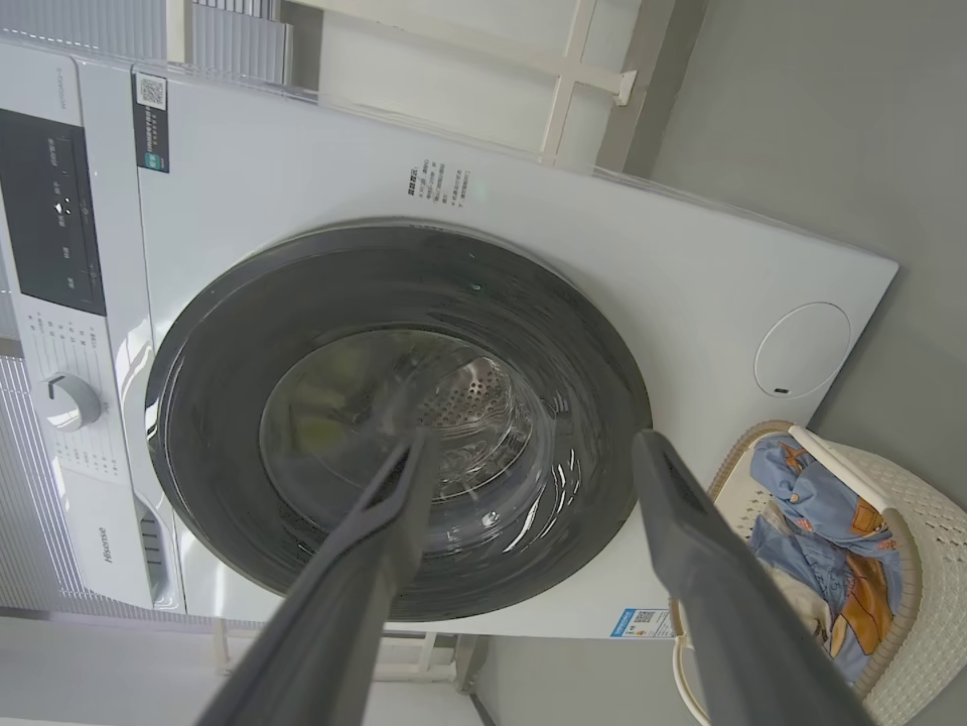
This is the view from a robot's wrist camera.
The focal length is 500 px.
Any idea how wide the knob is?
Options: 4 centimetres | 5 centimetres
5 centimetres
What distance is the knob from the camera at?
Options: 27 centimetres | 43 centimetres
43 centimetres
